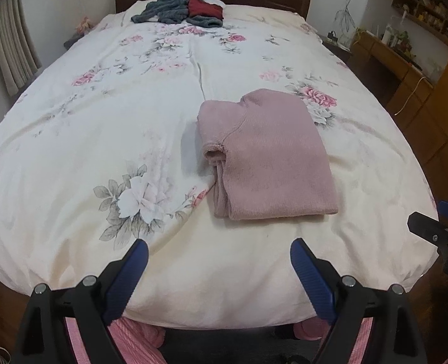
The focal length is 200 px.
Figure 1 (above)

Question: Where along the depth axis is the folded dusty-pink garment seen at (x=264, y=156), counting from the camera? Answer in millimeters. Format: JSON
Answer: {"estimate_mm": 316}

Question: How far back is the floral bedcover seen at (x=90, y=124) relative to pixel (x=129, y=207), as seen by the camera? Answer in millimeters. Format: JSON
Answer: {"estimate_mm": 97}

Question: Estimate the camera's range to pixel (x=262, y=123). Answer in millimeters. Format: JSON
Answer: {"estimate_mm": 346}

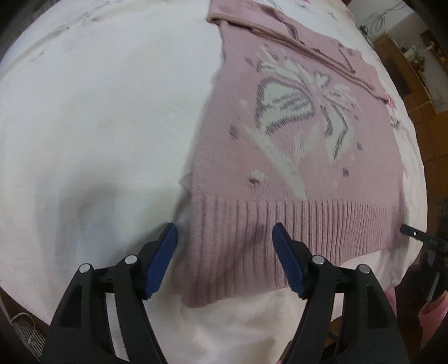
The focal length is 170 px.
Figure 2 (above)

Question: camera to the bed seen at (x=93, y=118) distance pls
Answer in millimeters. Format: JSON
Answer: {"estimate_mm": 115}

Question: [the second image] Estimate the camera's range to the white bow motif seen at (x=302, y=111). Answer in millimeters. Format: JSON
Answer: {"estimate_mm": 174}

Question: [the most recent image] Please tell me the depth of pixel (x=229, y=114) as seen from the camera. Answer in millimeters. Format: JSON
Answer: {"estimate_mm": 148}

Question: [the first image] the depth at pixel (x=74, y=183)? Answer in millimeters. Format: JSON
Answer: {"estimate_mm": 317}

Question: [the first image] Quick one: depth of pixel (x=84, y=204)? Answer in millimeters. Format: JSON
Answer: {"estimate_mm": 299}

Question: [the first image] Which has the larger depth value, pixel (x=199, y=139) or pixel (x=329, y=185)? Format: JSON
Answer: {"estimate": "pixel (x=199, y=139)"}

